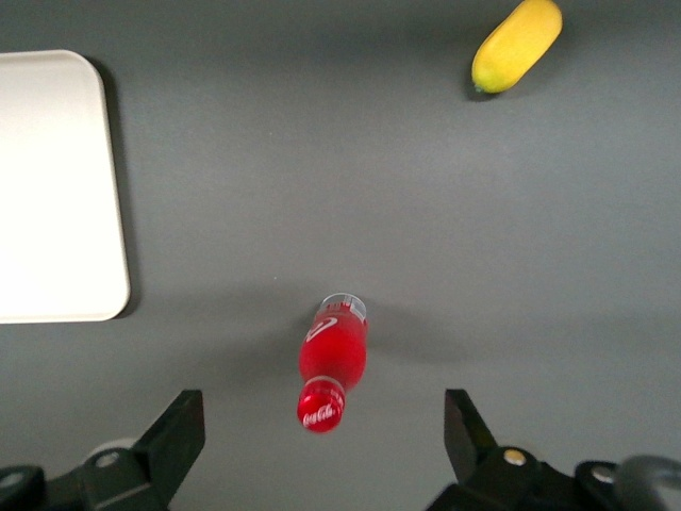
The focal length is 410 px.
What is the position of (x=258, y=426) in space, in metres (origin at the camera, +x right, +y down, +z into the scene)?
(-0.095, 0.186, 0.445)

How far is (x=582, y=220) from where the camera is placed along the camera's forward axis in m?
0.40

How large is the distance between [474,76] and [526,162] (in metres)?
0.10

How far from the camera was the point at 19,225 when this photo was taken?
1.381 feet

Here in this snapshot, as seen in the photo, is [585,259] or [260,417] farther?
[260,417]

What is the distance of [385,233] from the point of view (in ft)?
1.34

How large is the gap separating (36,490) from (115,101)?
39.7cm

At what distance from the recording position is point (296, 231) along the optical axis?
0.41 m

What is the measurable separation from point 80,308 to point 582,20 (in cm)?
56.9

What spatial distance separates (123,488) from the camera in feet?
0.29

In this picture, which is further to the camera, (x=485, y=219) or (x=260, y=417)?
(x=260, y=417)

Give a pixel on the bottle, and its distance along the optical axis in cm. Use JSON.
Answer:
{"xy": [332, 375], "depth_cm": 27.5}

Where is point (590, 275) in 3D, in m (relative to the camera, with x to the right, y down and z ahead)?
(0.243, 0.019, 0.405)

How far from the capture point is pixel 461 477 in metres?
0.12

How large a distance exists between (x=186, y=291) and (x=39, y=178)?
0.611 ft

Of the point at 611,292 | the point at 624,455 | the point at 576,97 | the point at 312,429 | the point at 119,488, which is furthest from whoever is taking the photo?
the point at 624,455

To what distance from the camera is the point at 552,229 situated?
40.0cm

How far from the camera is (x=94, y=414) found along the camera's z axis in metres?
0.45
